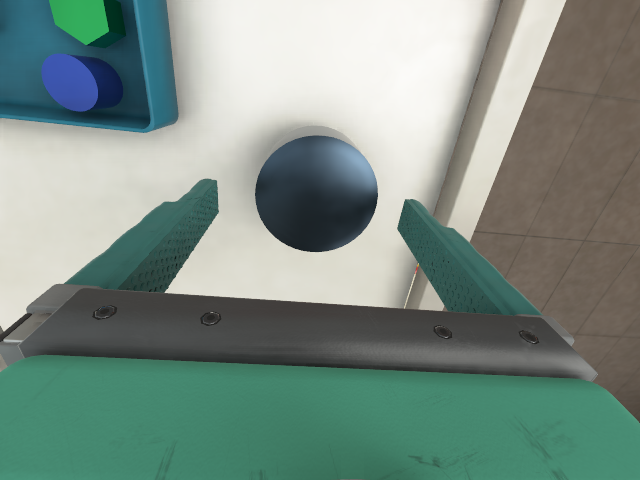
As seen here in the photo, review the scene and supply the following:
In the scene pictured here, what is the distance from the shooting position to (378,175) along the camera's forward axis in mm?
286

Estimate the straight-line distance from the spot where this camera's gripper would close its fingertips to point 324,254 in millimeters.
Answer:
126

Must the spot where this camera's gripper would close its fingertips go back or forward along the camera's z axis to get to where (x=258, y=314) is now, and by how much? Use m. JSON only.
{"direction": "back", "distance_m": 0.133}

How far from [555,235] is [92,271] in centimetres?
176.5

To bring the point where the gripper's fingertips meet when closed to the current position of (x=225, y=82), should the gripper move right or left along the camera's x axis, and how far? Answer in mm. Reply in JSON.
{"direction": "left", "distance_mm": 73}

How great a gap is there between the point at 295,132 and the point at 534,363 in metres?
0.20

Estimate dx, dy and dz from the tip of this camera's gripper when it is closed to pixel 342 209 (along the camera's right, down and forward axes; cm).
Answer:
(2.2, 0.2, 1.0)

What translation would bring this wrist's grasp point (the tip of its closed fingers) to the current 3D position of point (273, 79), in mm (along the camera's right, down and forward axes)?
(-33, -109, 36)

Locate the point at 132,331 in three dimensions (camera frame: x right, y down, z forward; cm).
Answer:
(-4.1, 2.0, 6.5)

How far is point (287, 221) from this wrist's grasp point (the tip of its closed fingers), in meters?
0.03

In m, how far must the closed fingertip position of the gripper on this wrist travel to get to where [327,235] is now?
0.03

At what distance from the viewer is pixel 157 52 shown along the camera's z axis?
205mm

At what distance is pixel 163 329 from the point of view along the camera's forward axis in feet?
0.22

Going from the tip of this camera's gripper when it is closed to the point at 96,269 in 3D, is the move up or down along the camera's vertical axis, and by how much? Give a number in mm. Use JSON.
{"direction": "down", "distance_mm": 34}

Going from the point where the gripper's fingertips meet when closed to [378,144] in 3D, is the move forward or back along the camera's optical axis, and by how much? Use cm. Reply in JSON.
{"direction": "forward", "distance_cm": 6.5}

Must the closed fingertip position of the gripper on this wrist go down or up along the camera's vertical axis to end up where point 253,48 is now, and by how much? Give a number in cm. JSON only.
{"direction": "up", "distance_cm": 12.8}

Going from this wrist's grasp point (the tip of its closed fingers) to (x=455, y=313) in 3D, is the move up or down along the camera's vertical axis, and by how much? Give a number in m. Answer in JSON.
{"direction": "down", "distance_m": 0.045}

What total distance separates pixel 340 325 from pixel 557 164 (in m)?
1.56

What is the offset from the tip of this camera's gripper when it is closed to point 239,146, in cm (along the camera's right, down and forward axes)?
(-6.8, -6.1, 6.1)

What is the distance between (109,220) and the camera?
0.971 feet
